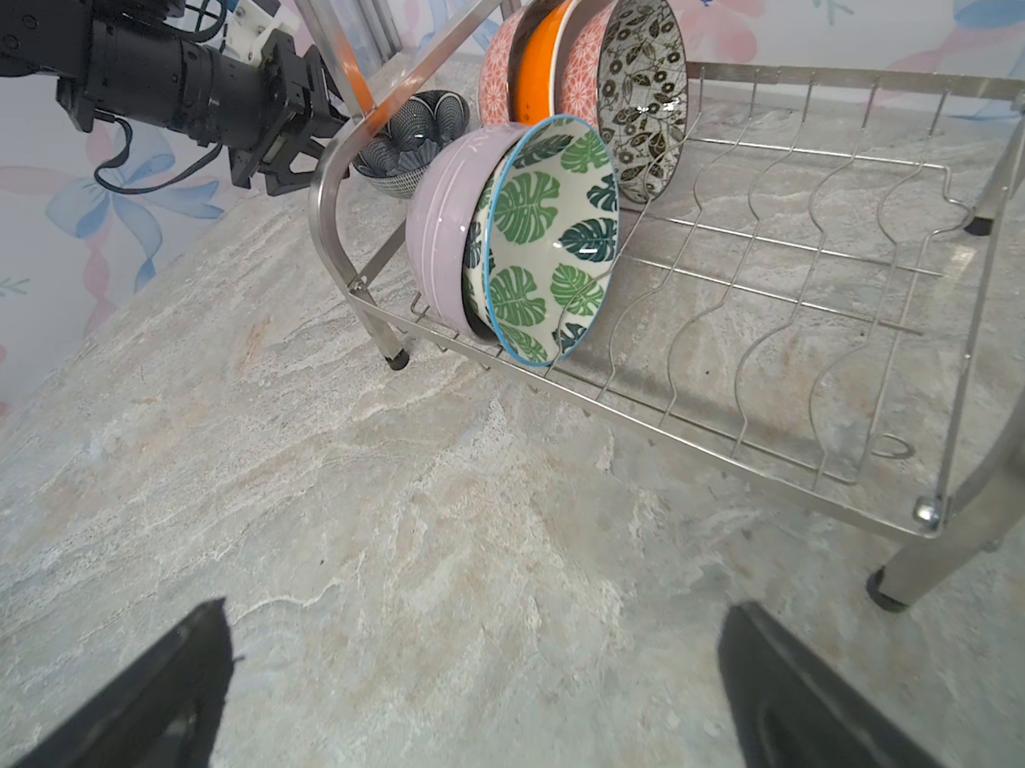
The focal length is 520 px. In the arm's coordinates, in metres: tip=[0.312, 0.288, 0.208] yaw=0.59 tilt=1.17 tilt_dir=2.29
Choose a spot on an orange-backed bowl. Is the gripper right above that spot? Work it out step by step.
Orange-backed bowl: pixel (560, 28)
Where the gripper would land: (587, 724)
Error right in the image: about 0.043 m, ignoring height (the point only appears left of the landing spot because of the viewpoint)
Error up in the image: about 0.291 m
Image right, in the arm's axes = (cos(yaw), sin(yaw)) = (cos(0.59), sin(0.59)) = (0.831, 0.556)
Image up, in the arm's axes = (-sin(yaw), cos(yaw)) = (-0.556, 0.831)
Move = error right * image right + error up * image up = 0.043 * (0.831, 0.556) + 0.291 * (-0.556, 0.831) = (-0.126, 0.266) m
Goal = tip + move = (0.312, 0.288) + (-0.126, 0.266) = (0.186, 0.554) m
Distance to move = sqrt((-0.126)^2 + 0.266^2) = 0.294 m
Lined up (within 0.02 m)? 0.294 >= 0.02, so no
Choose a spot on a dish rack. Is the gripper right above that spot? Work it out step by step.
Dish rack: pixel (842, 460)
Where the gripper would land: (587, 724)
Error right in the image: about 0.148 m
Error up in the image: about 0.101 m
Image right, in the arm's axes = (cos(yaw), sin(yaw)) = (cos(0.59), sin(0.59)) = (0.831, 0.556)
Image up, in the arm's axes = (-sin(yaw), cos(yaw)) = (-0.556, 0.831)
Move = error right * image right + error up * image up = 0.148 * (0.831, 0.556) + 0.101 * (-0.556, 0.831) = (0.067, 0.166) m
Goal = tip + move = (0.312, 0.288) + (0.067, 0.166) = (0.379, 0.454) m
Distance to move = sqrt(0.067^2 + 0.166^2) = 0.179 m
Lined up (within 0.02 m)? 0.179 >= 0.02, so no
